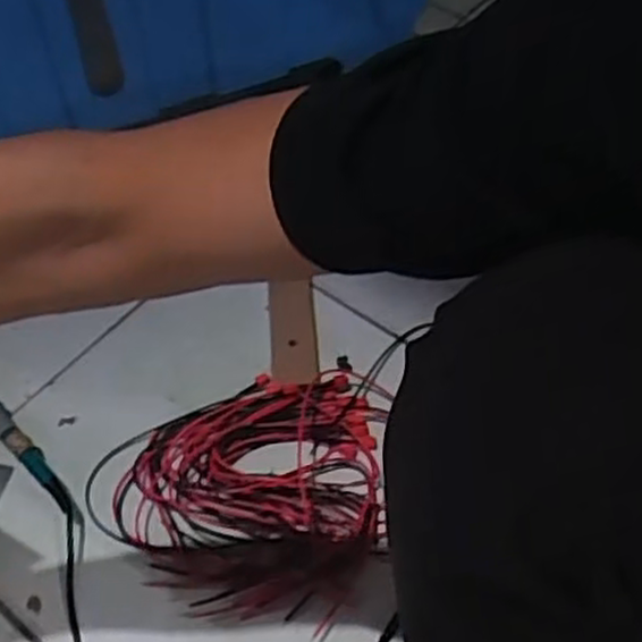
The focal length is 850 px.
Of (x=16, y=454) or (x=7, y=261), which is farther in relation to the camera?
(x=16, y=454)

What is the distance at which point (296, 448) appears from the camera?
737 mm

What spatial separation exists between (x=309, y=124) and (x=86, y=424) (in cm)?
55.1

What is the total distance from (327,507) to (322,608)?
0.080m

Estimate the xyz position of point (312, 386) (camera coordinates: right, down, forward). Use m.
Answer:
(-0.008, 0.059, 0.763)

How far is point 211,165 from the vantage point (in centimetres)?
29.2

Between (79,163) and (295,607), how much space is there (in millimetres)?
460

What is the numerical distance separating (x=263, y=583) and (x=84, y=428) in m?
0.222

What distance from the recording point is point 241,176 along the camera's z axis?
288mm

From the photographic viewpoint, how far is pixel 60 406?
764 mm

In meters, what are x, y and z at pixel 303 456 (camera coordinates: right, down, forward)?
(-0.015, 0.116, 0.731)

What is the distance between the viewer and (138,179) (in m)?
0.297

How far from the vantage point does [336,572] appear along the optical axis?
671 millimetres

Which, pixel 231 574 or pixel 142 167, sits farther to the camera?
pixel 231 574

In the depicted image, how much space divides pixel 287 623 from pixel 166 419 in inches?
8.45

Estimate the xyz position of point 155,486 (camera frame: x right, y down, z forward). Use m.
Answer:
(-0.139, 0.139, 0.714)

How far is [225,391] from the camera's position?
779 mm

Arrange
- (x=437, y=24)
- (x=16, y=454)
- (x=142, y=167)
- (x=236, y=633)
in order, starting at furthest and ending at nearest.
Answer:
(x=437, y=24), (x=16, y=454), (x=236, y=633), (x=142, y=167)

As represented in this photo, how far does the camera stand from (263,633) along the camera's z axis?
654mm

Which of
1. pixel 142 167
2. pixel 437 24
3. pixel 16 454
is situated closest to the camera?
pixel 142 167

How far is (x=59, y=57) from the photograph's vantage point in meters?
0.742

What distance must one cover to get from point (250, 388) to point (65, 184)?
0.483 m

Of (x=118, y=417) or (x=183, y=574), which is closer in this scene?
(x=183, y=574)
